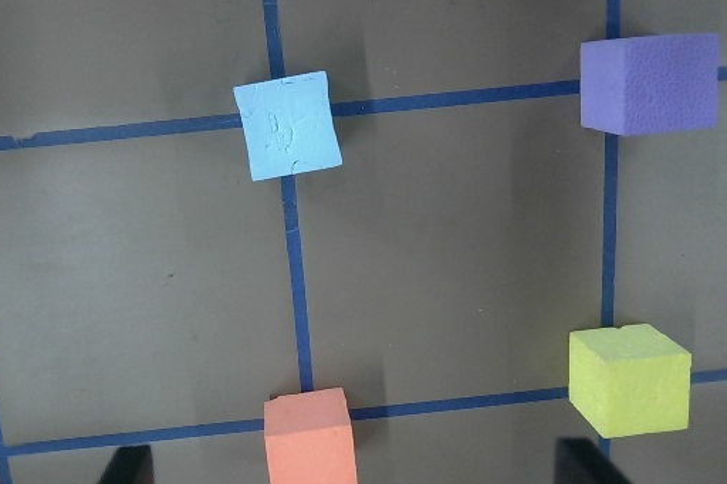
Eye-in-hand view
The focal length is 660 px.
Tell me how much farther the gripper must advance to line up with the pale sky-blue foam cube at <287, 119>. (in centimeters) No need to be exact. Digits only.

26

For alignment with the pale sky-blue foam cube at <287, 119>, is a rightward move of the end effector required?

no

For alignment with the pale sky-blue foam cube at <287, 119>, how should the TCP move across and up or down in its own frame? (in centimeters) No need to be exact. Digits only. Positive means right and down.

[-2, -9]

